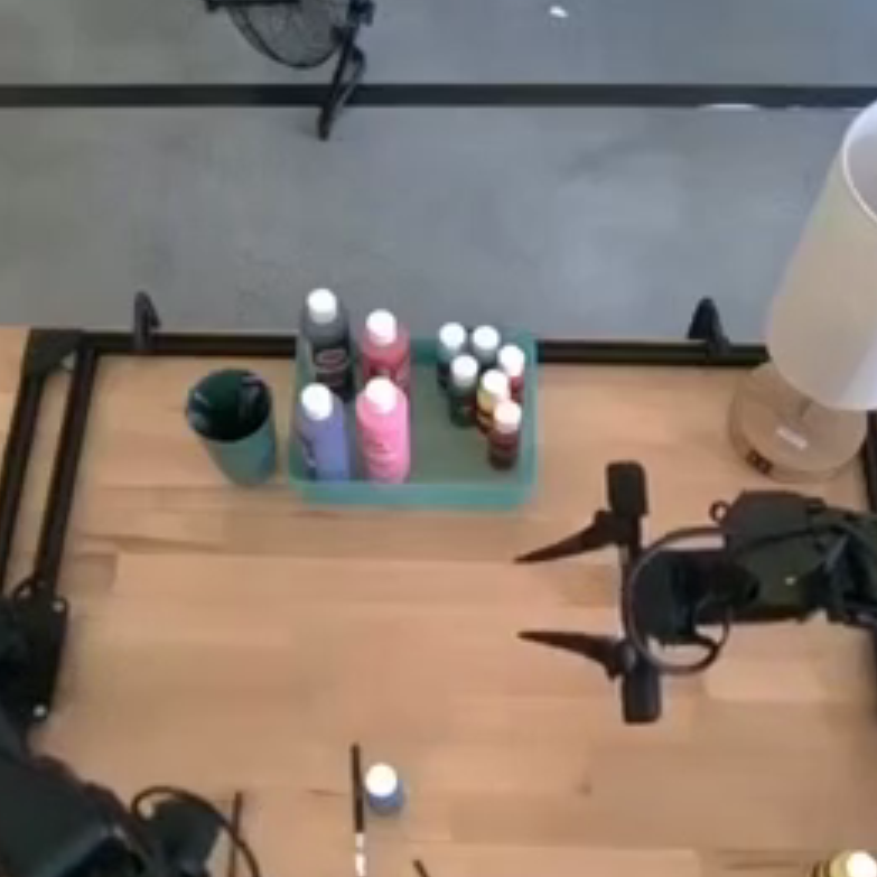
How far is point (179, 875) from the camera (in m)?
0.80
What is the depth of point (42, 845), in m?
0.67
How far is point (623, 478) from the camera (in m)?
0.76
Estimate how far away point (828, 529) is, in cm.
67.3
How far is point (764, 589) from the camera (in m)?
0.70
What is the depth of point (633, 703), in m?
0.75
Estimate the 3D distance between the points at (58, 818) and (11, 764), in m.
0.04
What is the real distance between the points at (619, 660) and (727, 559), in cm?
10.5
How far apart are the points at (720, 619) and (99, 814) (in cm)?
44.0
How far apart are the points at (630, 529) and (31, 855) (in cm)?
45.8
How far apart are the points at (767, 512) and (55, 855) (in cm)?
50.1
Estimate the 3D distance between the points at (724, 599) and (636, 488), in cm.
9.9
